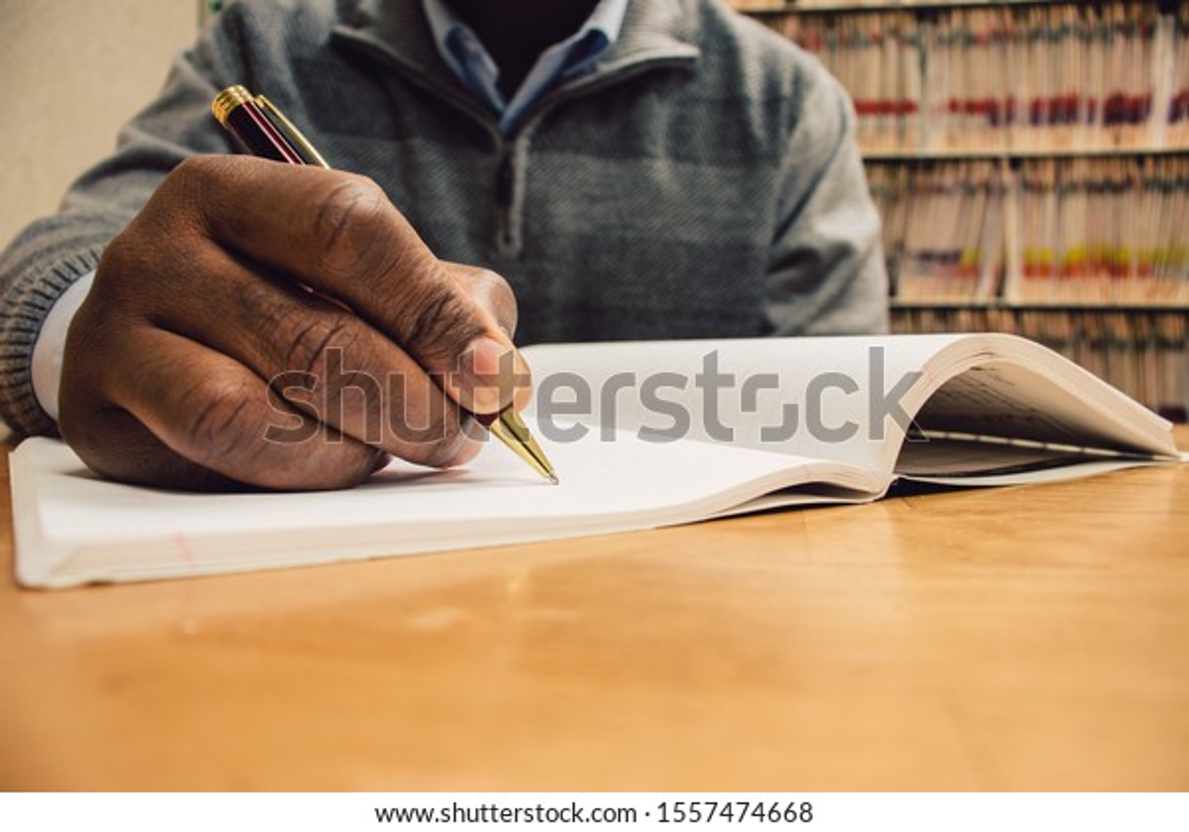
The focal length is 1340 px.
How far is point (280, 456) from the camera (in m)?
0.32
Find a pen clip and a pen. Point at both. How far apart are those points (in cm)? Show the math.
Pen clip: pixel (290, 131), depth ≈ 36.7 cm
Pen: pixel (298, 149), depth ≈ 36.6 cm
Gap in the image plane ≈ 0.6 cm
Depth gap = 36.7 − 36.6 = 0.1 cm
Total distance = √(gap in the image plane² + depth gap²) = √(0.6² + 0.1²) = 0.6 cm
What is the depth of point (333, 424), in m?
0.33
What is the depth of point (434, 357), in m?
0.33
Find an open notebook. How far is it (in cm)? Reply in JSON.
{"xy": [623, 454], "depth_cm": 36.9}
